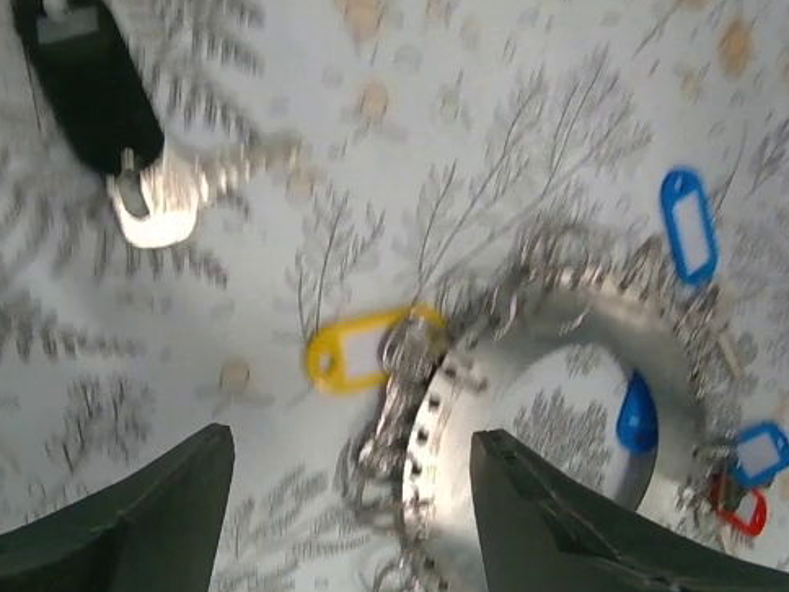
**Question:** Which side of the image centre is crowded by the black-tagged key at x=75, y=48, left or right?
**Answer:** left

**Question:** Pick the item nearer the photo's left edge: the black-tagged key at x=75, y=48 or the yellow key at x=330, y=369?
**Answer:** the black-tagged key

